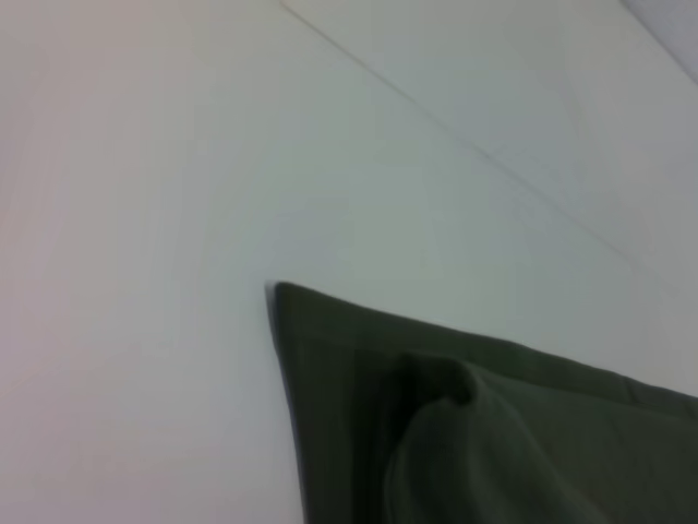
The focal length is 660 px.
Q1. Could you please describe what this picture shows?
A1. A dark green piece of fabric with a raised fold lies on a plain, pale surface that has a thin line running diagonally across it.

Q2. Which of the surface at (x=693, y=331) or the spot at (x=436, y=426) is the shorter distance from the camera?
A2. the spot at (x=436, y=426)

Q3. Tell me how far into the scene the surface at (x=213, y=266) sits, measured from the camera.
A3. about 23.2 centimetres

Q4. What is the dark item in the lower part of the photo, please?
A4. A piece of cloth

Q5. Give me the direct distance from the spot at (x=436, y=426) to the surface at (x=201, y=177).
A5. about 12.7 centimetres

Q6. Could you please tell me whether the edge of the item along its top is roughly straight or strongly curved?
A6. Roughly straight

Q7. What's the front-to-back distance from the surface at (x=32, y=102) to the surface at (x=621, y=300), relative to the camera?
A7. about 24.1 centimetres

